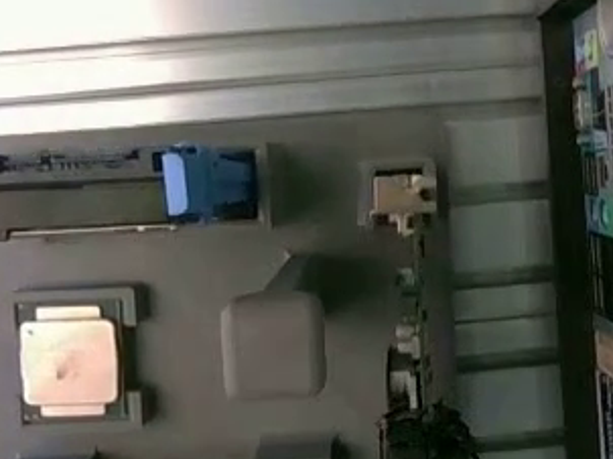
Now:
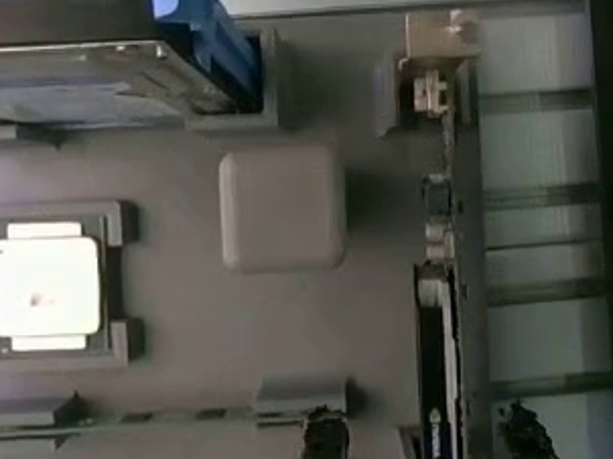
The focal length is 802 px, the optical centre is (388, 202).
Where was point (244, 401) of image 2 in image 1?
[244, 455]
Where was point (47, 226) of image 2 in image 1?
[71, 309]
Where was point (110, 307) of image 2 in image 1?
[126, 379]
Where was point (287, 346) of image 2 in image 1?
[280, 409]
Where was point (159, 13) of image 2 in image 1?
[172, 211]
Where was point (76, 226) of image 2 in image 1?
[95, 309]
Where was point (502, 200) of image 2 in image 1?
[469, 280]
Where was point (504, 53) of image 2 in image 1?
[472, 151]
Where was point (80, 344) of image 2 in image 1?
[100, 411]
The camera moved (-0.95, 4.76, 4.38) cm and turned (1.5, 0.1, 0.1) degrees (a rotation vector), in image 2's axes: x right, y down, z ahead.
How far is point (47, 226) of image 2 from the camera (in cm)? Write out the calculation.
Same point in image 1: (71, 309)
Lens distortion: small
With the camera's turn undone = (71, 309) rotated by (-1.5, -0.1, -0.1) degrees = (68, 331)
Disparity in y = 331 - 226 = 105 px
Pixels from centre = 331 - 202 = 129 px
Depth = (focal length * move down - pixels from centre * move ahead) / disparity = (802 * 4.76 - 129 * 4.38) / 105 = (3817.52 - 565.02) / 105 = 3252.5 / 105 = 31.0 cm
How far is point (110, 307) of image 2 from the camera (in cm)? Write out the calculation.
Same point in image 1: (126, 379)
Lens distortion: small
With the camera's turn undone = (126, 379) rotated by (-1.5, -0.1, -0.1) degrees = (123, 402)
Disparity in y = 402 - 307 = 95 px
Pixels from centre = 402 - 202 = 200 px
Depth = (focal length * move down - pixels from centre * move ahead) / disparity = (802 * 4.76 - 200 * 4.38) / 95 = (3817.52 - 876) / 95 = 2941.52 / 95 = 31.0 cm
